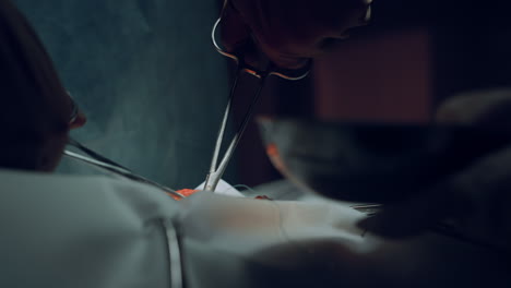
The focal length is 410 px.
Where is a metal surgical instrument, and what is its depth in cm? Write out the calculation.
Pixel: (248, 116)
Opposite edges: (209, 190), (254, 68)
Size in pixels = √((254 − 209)² + (190 − 68)²) = 130 px
True size ≈ 10.5 cm
Depth = focal length × true size ÷ size in pixels = 410 × 10.5 ÷ 130 = 33.1 cm
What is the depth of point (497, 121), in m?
0.149
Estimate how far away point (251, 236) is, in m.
0.220
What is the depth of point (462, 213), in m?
0.169
